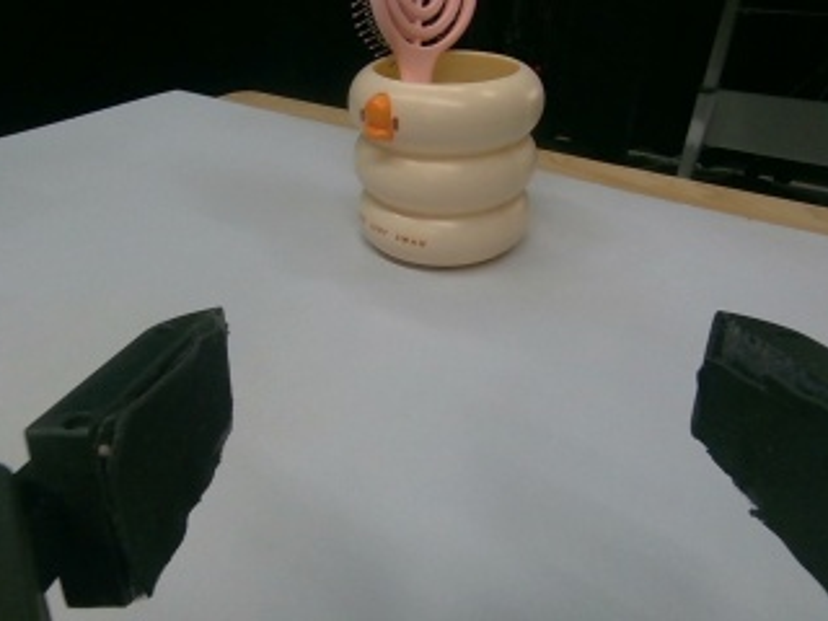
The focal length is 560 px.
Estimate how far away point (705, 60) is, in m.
1.468
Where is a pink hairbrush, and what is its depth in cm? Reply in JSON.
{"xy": [420, 34], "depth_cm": 28.9}
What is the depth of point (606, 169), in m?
0.485
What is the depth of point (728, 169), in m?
1.763
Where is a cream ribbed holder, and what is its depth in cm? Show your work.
Pixel: (448, 156)
Edges: (355, 159), (534, 159)
Span in pixels = 534 - 355 = 179 px
True span ~ 9.5 cm
Distance = focal length * true span / span in pixels = 560 * 9.5 / 179 = 29.7 cm
